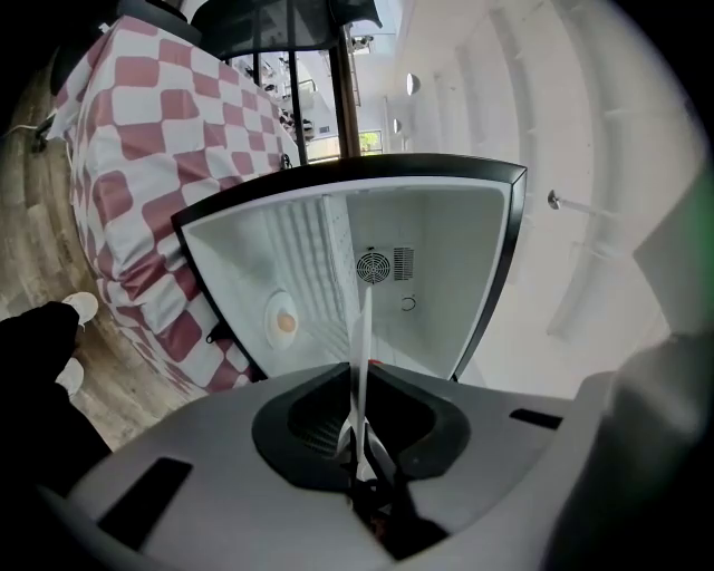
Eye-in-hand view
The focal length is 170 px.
From the viewpoint of this photo, the spot at pixel <389, 242> is 37.1 cm away.
From the viewpoint of this photo, the spot at pixel <298, 207> is 34.3 cm away.
From the viewpoint of this photo, the spot at pixel <382, 268> is 39.5 cm away.
From the viewpoint of this photo, the spot at pixel <472, 192> is 17.8 cm away.
From the viewpoint of this photo, the spot at pixel <238, 145> is 29.0 cm away.
From the viewpoint of this photo, the spot at pixel <365, 203> is 33.1 cm away.
In camera coordinates, the spot at pixel <480, 311> has a depth of 20.1 cm.
Taking depth into account, the spot at pixel <298, 207> and the spot at pixel <480, 311> are 39.1 cm apart.
